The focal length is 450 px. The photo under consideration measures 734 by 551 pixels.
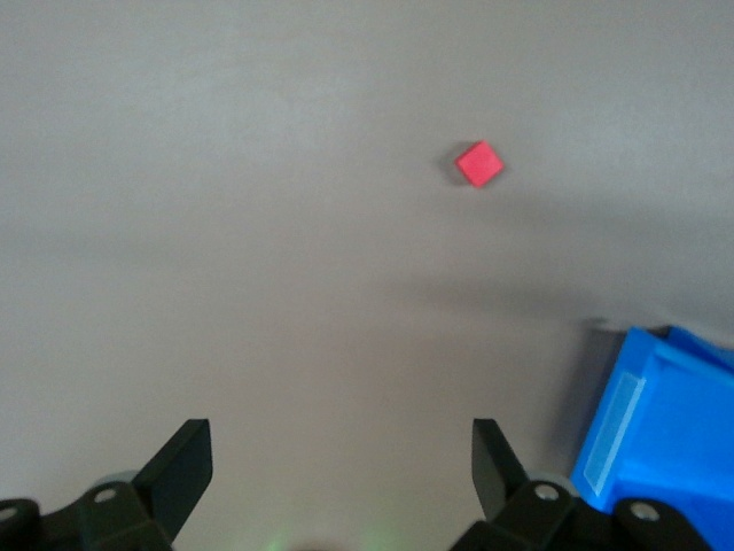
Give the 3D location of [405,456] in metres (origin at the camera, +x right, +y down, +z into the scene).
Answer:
(0.045, 0.227, 0.572)

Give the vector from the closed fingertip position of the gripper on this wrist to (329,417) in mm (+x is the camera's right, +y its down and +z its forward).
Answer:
(-41, 111, 398)

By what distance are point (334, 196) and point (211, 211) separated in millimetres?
141

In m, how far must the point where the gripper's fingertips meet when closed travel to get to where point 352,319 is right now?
0.363

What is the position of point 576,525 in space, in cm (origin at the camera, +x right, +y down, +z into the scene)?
(4.6, 5.5, 9.8)

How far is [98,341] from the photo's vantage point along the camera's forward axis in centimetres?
55.2

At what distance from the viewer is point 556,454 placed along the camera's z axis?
0.559m

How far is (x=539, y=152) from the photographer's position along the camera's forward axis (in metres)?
0.468

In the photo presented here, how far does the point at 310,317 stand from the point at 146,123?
0.917ft

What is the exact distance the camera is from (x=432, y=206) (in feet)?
1.602

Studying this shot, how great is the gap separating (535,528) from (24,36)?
0.626 meters

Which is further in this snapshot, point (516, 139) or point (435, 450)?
point (435, 450)

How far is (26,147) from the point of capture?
494mm

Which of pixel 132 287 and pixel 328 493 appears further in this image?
pixel 328 493

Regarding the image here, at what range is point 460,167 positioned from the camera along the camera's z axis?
0.457 meters

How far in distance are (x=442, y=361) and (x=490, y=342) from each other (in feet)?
0.200

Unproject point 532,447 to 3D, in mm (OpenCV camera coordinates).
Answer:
(205, 210, 559)

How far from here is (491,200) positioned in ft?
1.587

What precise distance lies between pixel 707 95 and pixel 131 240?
639mm

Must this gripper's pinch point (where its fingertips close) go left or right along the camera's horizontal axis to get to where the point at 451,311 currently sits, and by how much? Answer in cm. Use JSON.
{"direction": "right", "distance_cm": 10.4}

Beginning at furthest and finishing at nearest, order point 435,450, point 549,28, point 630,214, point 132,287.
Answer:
1. point 435,450
2. point 132,287
3. point 630,214
4. point 549,28

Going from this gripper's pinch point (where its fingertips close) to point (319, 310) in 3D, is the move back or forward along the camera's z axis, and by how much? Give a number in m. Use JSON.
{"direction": "forward", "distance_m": 0.361}

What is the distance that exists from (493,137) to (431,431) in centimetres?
35.7

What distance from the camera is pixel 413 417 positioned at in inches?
21.90

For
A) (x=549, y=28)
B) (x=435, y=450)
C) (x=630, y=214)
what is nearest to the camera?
(x=549, y=28)

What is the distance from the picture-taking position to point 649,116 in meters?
0.454

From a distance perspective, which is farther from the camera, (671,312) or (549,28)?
(671,312)
